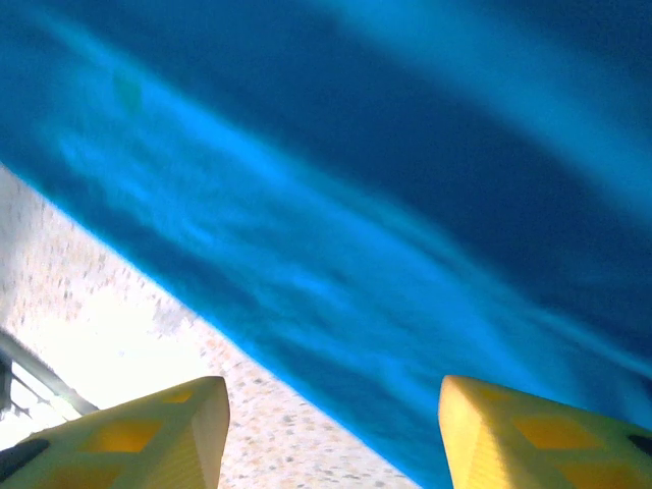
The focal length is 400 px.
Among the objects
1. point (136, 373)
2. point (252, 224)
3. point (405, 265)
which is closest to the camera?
point (405, 265)

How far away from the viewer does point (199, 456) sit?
74 mm

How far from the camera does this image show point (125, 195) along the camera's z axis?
7.33 inches

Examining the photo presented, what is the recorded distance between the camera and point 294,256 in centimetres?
15.9

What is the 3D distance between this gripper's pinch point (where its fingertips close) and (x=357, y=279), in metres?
0.06

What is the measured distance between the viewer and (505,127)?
11.8 centimetres

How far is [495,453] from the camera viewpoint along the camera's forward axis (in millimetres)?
64

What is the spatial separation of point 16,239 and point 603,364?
0.30 meters

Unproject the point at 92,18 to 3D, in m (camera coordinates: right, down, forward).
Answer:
(-0.099, -0.096, 0.165)

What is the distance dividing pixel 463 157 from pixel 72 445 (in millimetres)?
119

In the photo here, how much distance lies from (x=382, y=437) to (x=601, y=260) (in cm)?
10.7

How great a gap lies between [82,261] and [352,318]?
0.526ft

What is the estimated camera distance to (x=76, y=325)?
23.9 centimetres

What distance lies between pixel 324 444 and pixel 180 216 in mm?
125

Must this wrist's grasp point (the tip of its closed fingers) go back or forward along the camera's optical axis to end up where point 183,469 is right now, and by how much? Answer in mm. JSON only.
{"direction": "back", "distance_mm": 25}

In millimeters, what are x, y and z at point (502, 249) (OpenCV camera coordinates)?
(56, 0, 128)

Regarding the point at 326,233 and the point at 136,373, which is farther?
the point at 136,373

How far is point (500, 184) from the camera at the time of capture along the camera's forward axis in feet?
0.40

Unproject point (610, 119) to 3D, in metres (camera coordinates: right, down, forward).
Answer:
(0.077, -0.035, 0.107)

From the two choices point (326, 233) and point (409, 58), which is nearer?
point (409, 58)

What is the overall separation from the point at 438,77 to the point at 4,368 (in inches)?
13.85

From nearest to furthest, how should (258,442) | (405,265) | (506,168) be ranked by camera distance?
(506,168) < (405,265) < (258,442)

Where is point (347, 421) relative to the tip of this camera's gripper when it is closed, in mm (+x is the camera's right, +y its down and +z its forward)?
(7, 40, 78)

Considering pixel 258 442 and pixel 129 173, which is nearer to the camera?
pixel 129 173

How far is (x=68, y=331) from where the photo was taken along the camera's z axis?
0.24m

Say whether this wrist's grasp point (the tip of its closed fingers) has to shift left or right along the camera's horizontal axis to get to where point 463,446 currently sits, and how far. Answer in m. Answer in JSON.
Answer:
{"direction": "right", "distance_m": 0.026}

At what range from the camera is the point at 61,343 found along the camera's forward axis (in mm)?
252
